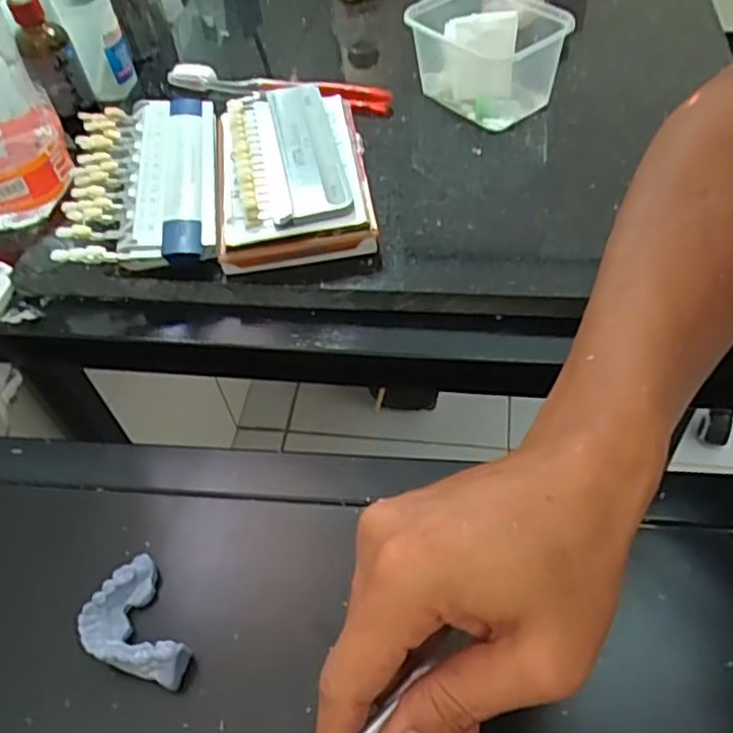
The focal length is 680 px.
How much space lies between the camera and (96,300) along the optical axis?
43.8cm

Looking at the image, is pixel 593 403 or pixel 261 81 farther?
pixel 261 81

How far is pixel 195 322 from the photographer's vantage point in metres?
0.43

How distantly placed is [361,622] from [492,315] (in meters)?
0.22

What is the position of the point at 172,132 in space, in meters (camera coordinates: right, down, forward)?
(-0.140, -0.169, 0.488)

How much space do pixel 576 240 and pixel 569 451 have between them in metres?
0.18

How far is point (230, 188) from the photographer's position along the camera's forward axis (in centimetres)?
43.2

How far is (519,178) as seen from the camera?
1.470ft

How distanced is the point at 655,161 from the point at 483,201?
113mm

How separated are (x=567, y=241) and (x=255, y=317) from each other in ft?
0.64

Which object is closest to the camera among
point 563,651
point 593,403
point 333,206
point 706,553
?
point 563,651

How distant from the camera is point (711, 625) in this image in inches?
13.11

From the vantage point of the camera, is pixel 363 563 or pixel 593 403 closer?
pixel 363 563

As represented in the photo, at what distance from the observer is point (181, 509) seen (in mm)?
393

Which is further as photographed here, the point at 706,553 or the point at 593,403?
the point at 706,553

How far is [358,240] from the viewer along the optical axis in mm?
402

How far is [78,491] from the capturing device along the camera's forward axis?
406 mm

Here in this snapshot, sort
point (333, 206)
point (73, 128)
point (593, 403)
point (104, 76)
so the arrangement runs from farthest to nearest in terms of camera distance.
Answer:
point (104, 76), point (73, 128), point (333, 206), point (593, 403)

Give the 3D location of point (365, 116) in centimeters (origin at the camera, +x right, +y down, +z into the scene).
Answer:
(0.0, -19.6, 53.3)

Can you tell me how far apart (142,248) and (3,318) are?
0.351 feet

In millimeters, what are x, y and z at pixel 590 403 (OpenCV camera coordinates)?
(90, 15, 273)

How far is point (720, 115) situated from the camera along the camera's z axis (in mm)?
332

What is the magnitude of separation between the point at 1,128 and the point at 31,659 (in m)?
0.33
